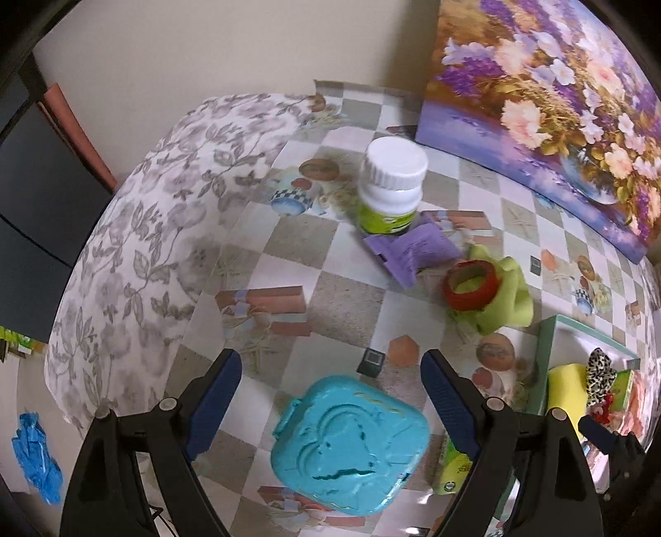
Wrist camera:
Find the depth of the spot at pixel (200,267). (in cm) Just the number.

26.2

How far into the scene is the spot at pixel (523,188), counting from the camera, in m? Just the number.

0.289

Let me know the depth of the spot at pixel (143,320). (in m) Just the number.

0.241

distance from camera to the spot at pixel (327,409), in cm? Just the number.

12.8

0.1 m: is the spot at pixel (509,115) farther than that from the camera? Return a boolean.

true

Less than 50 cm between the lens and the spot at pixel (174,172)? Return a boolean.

true

